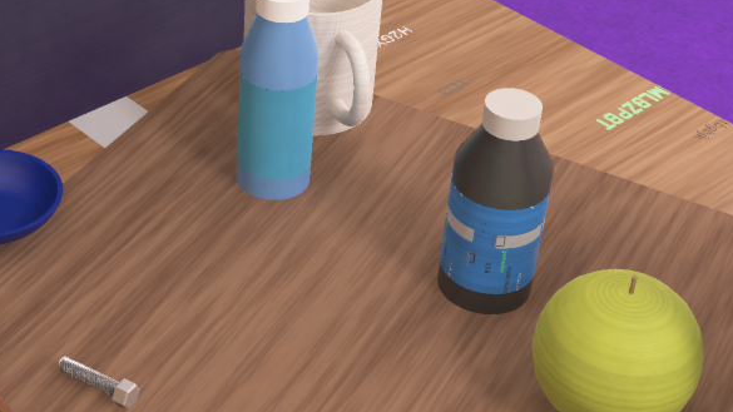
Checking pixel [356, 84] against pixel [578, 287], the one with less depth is pixel [578, 287].
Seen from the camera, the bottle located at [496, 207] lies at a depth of 81 cm.
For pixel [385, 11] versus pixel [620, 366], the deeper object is pixel [385, 11].
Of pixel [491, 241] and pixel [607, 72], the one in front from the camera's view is pixel [491, 241].
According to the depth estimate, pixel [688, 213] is 94 cm from the camera.
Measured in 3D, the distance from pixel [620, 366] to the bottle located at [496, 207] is 12 cm.
